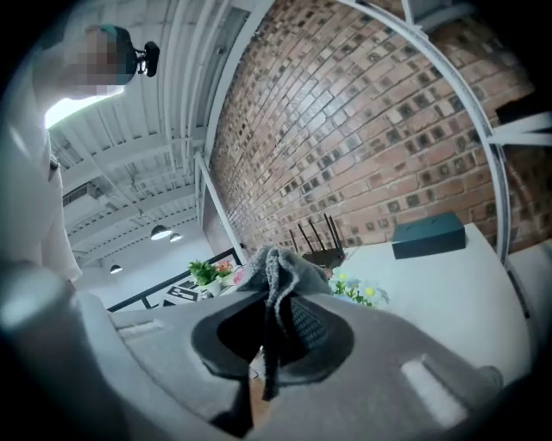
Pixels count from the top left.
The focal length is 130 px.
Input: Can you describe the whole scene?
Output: A grey gripper with a dark opening is in the foreground, with a bunched grey cloth at its tip. Behind it are a white table with a dark box, some flowers and a black device with several upright antennas, in front of a brick wall. A person whose face is blurred stands on the left under a white ceiling with hanging lamps.
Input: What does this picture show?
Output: A fisheye view from a gripper holding a bunched grey cloth in a room with a brick wall, with a white table, flowers and a dark box nearby.
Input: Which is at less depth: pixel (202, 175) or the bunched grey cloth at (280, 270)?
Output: the bunched grey cloth at (280, 270)
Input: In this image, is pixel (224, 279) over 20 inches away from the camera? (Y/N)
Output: Y
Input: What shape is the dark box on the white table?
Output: Rectangular and fairly flat
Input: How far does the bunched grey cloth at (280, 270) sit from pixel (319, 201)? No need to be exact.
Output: about 25 inches
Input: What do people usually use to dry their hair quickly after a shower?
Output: A hair dryer
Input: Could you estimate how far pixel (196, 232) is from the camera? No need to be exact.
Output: about 157 inches
